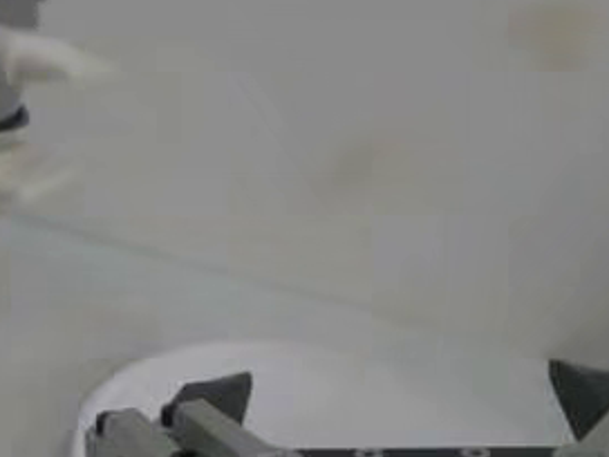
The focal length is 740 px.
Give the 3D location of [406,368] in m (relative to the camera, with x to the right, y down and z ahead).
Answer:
(0.089, 0.120, 0.634)

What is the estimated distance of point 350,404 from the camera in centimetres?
51.1

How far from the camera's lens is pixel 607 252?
2.442 ft

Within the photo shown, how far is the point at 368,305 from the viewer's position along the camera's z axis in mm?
749

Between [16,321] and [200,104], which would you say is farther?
[200,104]

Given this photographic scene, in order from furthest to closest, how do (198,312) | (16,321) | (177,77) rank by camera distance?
(177,77)
(198,312)
(16,321)

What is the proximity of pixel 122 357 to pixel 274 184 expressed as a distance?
0.850 feet

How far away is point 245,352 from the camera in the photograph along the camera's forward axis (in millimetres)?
511

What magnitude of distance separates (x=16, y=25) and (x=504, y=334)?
565 mm

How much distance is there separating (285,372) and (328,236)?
0.784 feet

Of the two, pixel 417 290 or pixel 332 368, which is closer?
pixel 332 368

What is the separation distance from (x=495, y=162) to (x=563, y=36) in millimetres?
138

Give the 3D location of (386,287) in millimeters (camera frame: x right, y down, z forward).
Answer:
(84, 60, 746)

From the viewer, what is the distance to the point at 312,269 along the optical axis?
739 mm

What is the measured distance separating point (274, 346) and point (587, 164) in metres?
0.392

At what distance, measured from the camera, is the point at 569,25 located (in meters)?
0.693

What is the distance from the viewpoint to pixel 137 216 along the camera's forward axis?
0.722 meters

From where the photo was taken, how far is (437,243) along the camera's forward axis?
2.419 feet

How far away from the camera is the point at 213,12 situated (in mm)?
684

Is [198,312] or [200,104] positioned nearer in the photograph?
[198,312]

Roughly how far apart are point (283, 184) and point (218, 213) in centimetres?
6.9

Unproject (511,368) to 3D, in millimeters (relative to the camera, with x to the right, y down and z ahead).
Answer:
(203, 136, 708)

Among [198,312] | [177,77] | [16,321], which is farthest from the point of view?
[177,77]
